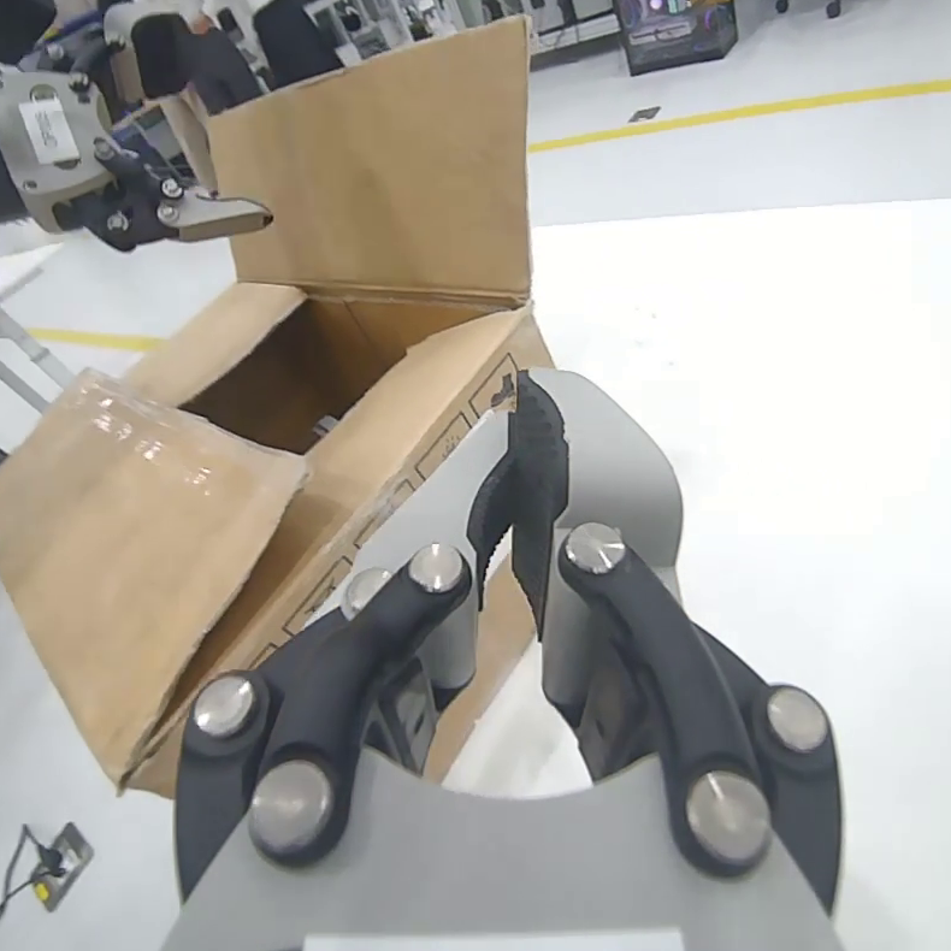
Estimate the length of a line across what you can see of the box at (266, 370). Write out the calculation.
Actual size ≈ 31.7 cm
Opposite edges: (31, 638), (527, 74)
Apparent size = sqrt((527 - 31)^2 + (638 - 74)^2) = 751 px
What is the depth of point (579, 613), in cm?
8.4
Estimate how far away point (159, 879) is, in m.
0.94
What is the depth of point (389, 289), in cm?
33.5
